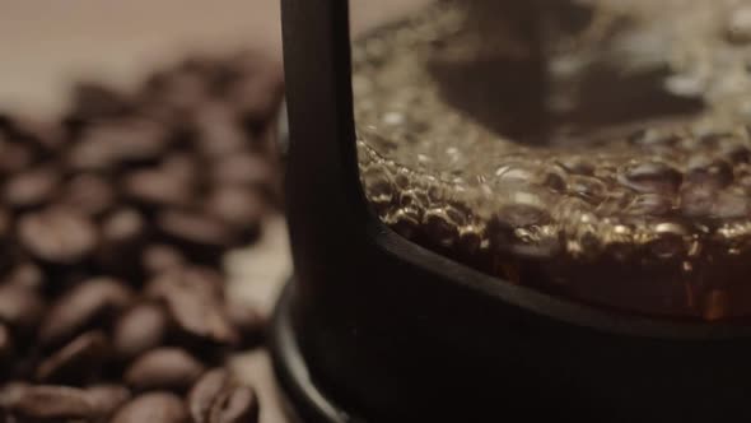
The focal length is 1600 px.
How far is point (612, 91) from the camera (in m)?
0.185
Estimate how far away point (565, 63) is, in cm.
18.9
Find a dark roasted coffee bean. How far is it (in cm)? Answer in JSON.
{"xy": [84, 308], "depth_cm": 18.7}
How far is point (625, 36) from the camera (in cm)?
19.1
